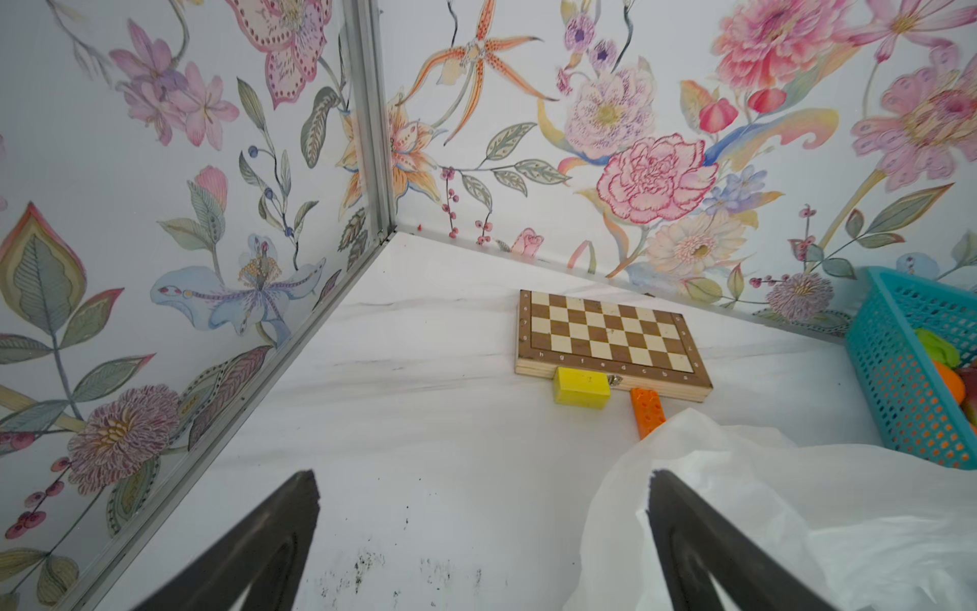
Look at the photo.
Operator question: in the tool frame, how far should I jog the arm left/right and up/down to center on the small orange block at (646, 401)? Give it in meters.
Move 0.199 meters to the right and 0.201 meters down.

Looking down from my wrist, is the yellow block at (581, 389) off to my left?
No.

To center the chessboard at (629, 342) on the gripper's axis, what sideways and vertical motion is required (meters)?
Aligning the claw with the chessboard at (629, 342) in the gripper's frame takes 0.196 meters to the right and 0.164 meters down.

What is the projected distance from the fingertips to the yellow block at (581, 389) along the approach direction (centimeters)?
The yellow block at (581, 389): 24.6 centimeters.

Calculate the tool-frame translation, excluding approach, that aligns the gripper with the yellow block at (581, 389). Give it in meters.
The sideways and vertical offset from the gripper's axis to the yellow block at (581, 389) is 0.117 meters to the right and 0.178 meters down.

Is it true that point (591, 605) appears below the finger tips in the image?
Yes.

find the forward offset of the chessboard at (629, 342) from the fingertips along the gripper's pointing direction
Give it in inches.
About 12.4 inches.

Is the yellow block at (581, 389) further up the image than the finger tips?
Yes.

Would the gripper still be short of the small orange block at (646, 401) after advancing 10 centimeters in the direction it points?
Yes.

